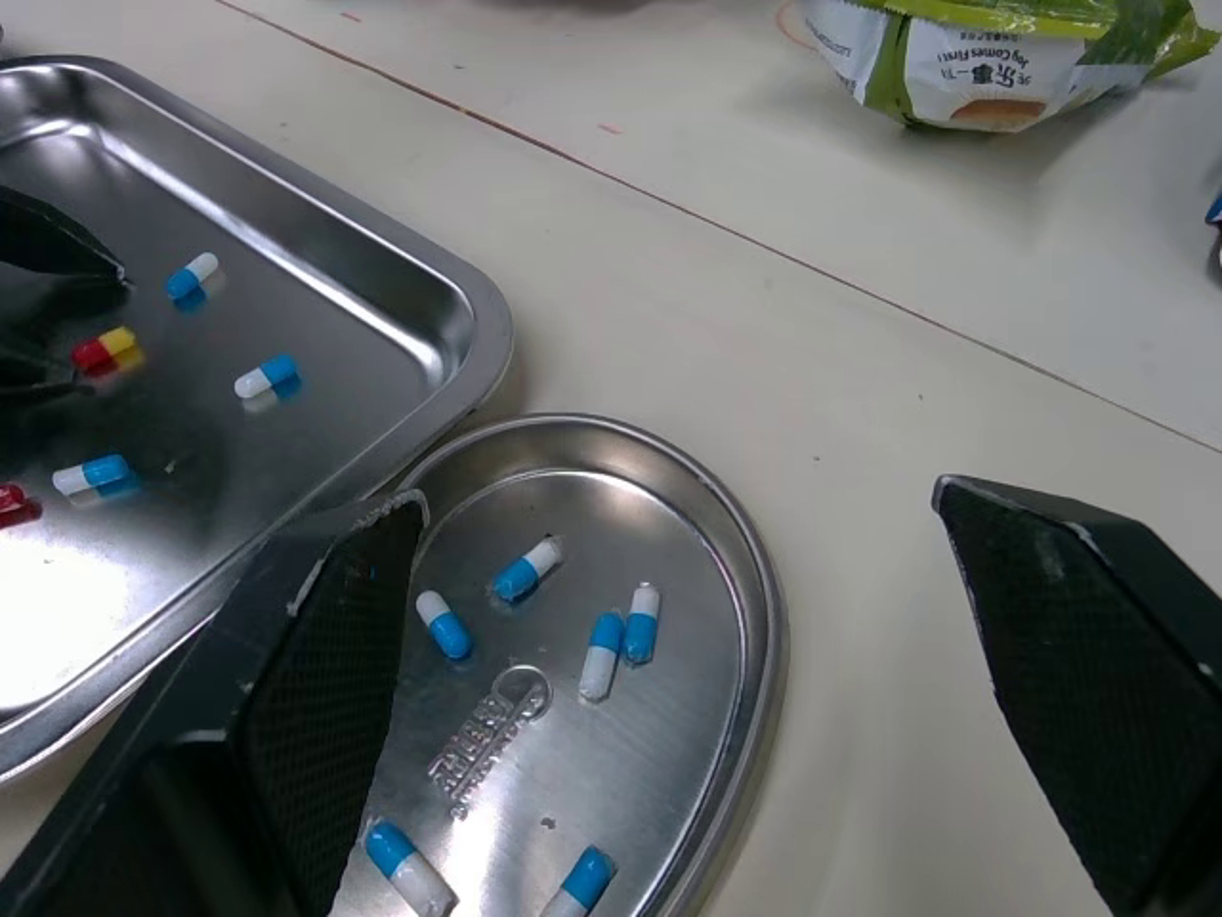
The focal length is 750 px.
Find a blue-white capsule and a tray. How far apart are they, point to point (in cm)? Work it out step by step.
Blue-white capsule: at (608, 629), depth: about 18.9 cm
Tray: at (642, 774), depth: about 17.1 cm
Difference in the image plane: about 3.0 cm
Depth difference = 18.9 - 17.1 = 1.8 cm
Straight-line distance = sqrt(difference in the image plane^2 + depth difference^2) = sqrt(3.0^2 + 1.8^2) = 3.5 cm
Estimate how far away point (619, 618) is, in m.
0.192
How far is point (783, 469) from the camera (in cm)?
22.3
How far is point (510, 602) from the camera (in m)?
0.197
